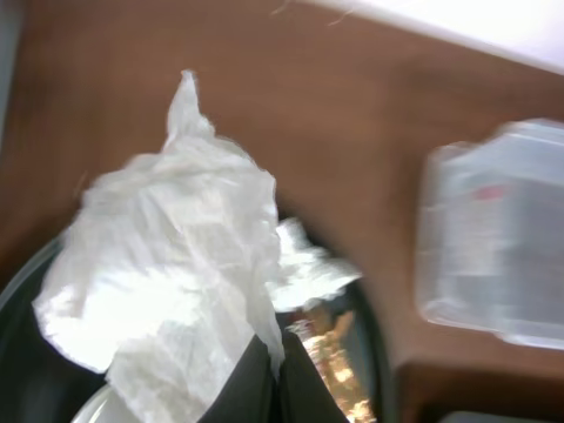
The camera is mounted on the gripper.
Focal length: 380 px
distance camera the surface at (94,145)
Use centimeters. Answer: 33.7 centimeters
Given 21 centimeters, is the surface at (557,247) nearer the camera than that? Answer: no
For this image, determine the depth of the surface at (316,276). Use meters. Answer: 0.335 meters
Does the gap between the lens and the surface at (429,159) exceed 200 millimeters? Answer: yes
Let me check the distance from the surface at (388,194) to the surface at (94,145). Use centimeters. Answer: 29.0 centimeters
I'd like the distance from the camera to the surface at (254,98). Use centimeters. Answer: 37.9 centimeters
